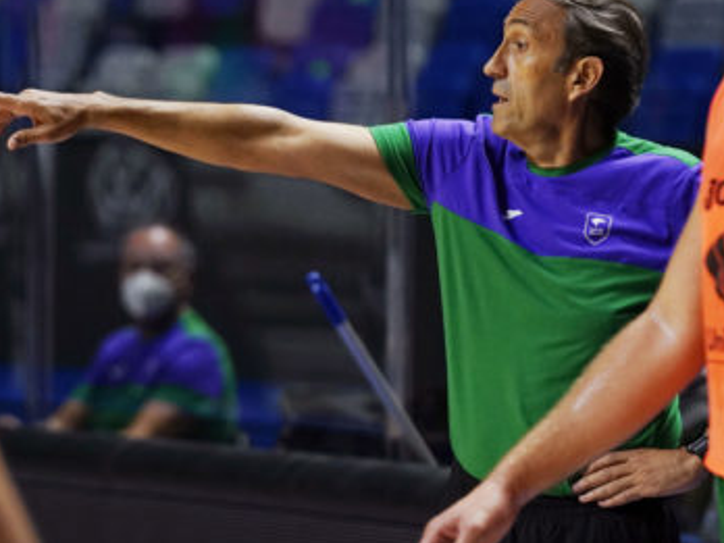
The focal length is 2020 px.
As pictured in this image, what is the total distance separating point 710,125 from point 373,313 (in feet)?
9.00

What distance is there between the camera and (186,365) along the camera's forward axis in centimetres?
560

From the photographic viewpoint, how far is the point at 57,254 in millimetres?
5919

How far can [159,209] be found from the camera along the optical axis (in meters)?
5.71

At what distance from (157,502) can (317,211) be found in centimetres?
86

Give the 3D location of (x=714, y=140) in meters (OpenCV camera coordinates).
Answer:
(0.43, -0.16, 2.43)

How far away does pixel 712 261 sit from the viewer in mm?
2415

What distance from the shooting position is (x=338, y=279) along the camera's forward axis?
5.28 metres

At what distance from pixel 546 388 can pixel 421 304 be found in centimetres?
175

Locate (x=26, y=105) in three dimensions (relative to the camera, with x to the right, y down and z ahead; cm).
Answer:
(-56, -28, 340)

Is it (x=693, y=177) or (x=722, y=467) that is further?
(x=693, y=177)

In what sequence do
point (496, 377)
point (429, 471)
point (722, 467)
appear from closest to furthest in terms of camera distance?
1. point (722, 467)
2. point (496, 377)
3. point (429, 471)

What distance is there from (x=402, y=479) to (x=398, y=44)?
114 centimetres

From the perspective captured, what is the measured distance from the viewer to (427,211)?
151 inches

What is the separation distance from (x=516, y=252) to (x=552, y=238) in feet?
0.22

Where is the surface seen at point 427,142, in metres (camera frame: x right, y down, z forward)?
(0.12, -0.24, 3.73)

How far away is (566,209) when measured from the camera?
356cm

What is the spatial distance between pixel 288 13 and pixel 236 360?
95 cm

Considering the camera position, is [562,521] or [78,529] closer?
[562,521]

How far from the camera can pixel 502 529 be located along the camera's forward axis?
252 cm

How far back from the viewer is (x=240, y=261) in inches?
218

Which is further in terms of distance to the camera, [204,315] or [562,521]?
[204,315]

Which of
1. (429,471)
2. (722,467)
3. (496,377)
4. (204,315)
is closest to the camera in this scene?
(722,467)
